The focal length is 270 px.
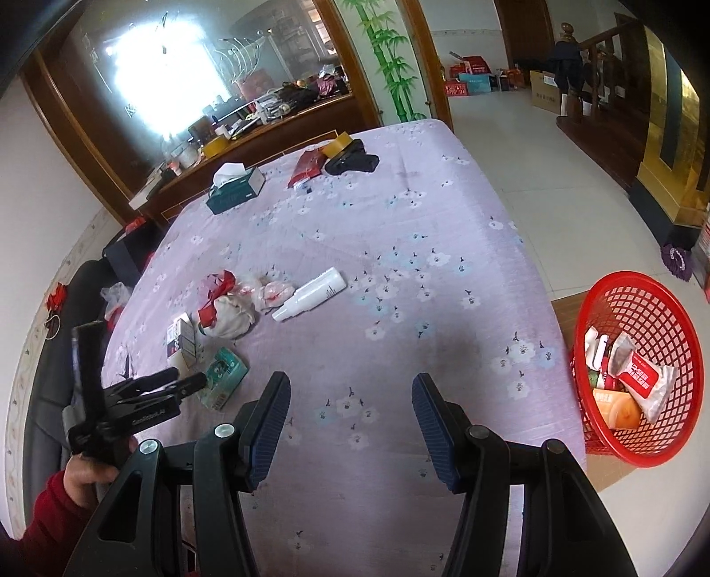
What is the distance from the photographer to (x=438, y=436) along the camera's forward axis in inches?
3.19

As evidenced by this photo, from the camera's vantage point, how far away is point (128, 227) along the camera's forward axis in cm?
106.6

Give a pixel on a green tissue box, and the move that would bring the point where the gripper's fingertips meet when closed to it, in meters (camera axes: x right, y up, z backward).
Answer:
[235, 189], offset (-0.281, 0.325, -0.453)

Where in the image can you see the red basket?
(639, 373)

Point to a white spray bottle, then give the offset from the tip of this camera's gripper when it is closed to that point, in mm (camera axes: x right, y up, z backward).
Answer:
(311,295), offset (-47, 50, -195)

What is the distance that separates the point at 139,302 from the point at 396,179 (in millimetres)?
678

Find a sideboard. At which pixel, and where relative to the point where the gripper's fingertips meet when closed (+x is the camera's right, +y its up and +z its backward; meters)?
[251,138], offset (-0.345, 0.629, -0.650)

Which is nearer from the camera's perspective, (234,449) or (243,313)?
(234,449)

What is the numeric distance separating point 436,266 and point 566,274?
1.15 metres

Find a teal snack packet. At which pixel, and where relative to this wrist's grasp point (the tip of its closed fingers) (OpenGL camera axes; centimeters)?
(221, 375), offset (-16.3, -5.0, -17.9)

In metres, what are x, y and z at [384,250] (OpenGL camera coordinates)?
(0.046, 0.074, -0.354)

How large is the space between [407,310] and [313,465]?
18.7 centimetres

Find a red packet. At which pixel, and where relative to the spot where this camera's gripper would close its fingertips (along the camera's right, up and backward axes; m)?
(306, 167), offset (-0.100, 0.358, -0.433)

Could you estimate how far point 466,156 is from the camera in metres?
0.42

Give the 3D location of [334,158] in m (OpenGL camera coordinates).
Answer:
(-0.033, 0.325, -0.534)

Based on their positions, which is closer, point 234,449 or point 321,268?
point 234,449

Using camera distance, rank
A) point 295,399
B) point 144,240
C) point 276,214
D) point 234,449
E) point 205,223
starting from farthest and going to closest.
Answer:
point 144,240, point 205,223, point 276,214, point 295,399, point 234,449

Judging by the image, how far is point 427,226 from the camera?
1.156ft

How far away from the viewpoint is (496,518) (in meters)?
0.04

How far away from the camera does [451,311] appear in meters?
0.27

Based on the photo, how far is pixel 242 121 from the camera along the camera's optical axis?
34.25 inches

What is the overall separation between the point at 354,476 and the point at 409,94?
1122mm

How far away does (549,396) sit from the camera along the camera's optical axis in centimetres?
18.2
